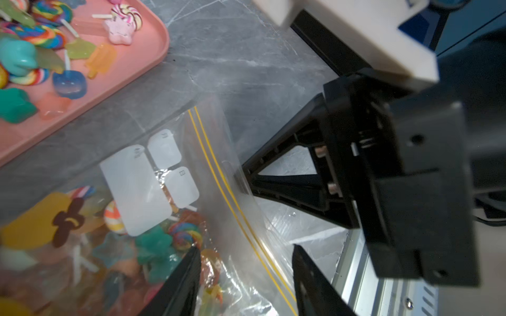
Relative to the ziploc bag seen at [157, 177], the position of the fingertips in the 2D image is lower.
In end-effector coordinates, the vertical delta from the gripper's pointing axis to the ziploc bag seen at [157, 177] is 1.2 cm up.
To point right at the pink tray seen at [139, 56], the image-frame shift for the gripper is up.
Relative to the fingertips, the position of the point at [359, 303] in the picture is lower.
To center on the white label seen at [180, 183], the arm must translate left.
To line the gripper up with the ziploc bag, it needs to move 7.0 cm left.
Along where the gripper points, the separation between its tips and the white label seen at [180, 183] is 5.7 cm.
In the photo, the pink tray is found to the left of the gripper.
